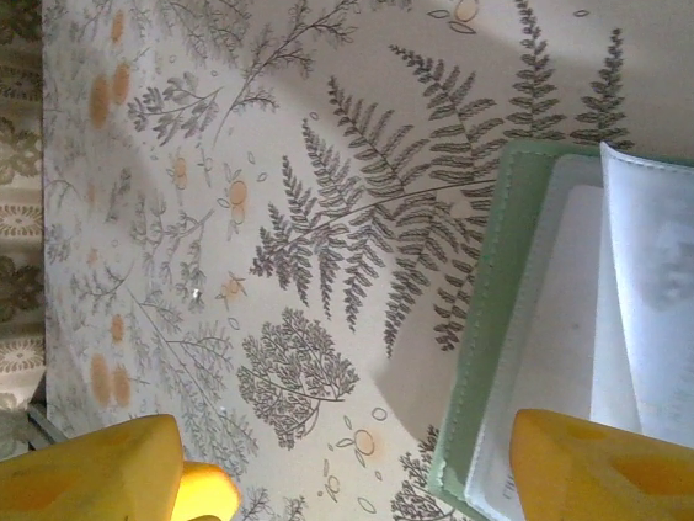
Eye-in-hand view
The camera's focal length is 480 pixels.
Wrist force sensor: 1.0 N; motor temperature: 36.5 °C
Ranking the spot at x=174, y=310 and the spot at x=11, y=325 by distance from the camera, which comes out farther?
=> the spot at x=11, y=325
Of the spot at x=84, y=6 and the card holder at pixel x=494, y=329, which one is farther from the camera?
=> the spot at x=84, y=6
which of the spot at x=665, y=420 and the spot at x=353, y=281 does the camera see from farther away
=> the spot at x=353, y=281
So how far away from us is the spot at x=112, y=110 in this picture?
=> ~0.324 m
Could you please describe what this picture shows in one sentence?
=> Two yellow gripper fingers are above a pale surface printed with ferns and other plants, with a green-edged holder with clear plastic sleeves on the right and a patterned fabric along the left edge.
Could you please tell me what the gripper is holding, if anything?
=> Nothing
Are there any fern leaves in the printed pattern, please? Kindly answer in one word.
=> Yes
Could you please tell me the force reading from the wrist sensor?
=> 1.0 N
